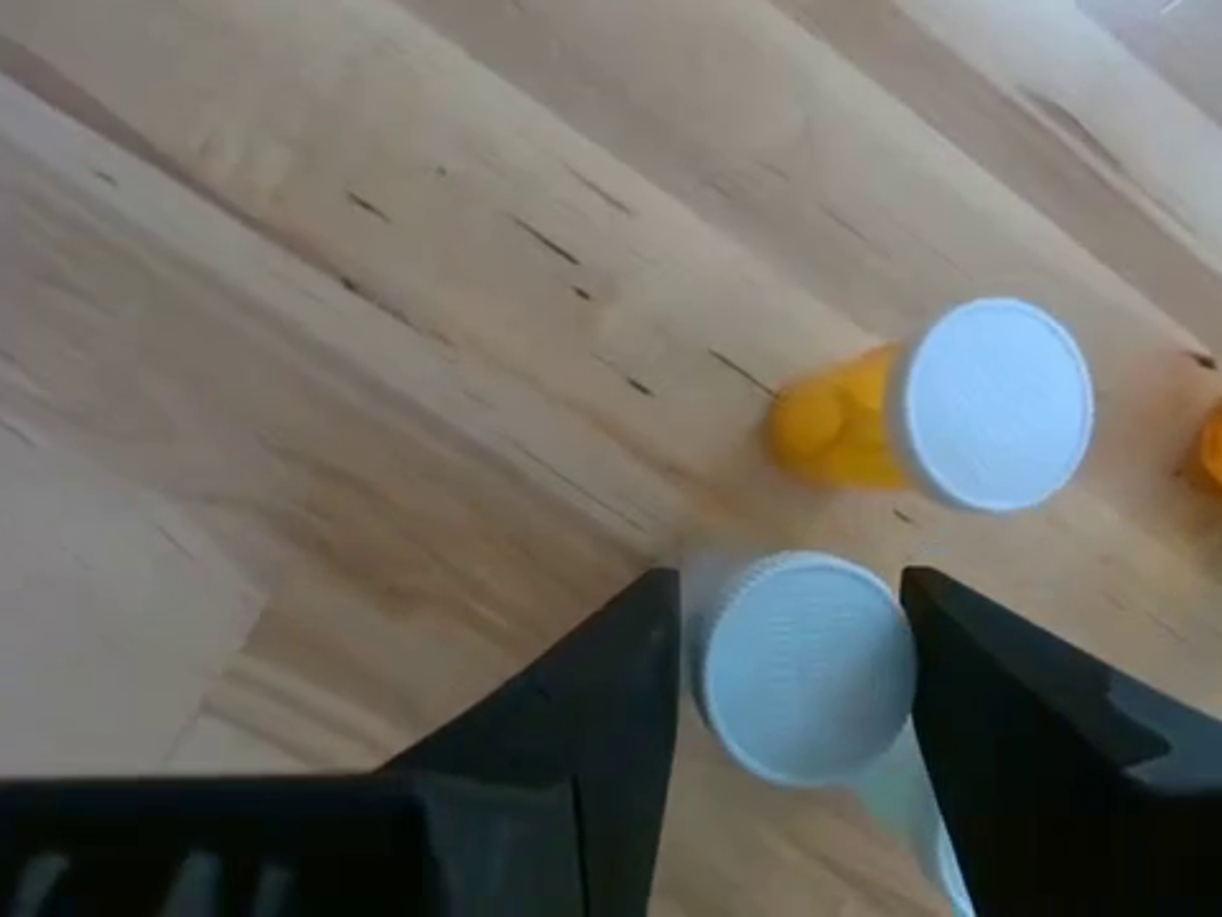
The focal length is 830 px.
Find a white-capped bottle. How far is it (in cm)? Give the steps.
Pixel: (803, 666)
Endpoints: (732, 754), (911, 716)
Apparent size = √((911 − 732)² + (754 − 716)²) = 183 px
Actual size ≈ 2.1 cm
Depth = focal length × actual size ÷ apparent size = 830 × 2.1 ÷ 183 = 9.5 cm
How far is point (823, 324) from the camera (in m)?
0.16
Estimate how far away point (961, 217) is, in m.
0.17
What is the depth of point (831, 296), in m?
0.16
